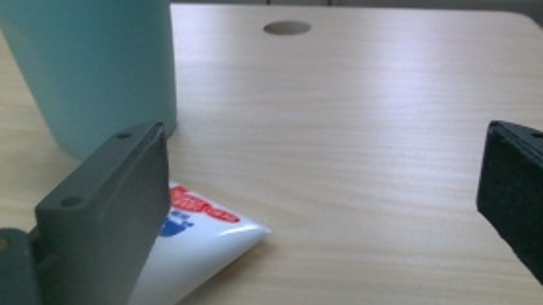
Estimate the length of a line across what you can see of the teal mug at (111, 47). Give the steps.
Physical size ≈ 7.5 cm
Opposite edges: (18, 64), (171, 37)
Size in the image = √((171 - 18)² + (64 - 37)²) = 155 px
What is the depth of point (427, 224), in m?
0.19
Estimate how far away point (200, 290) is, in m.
0.16
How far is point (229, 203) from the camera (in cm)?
20.3
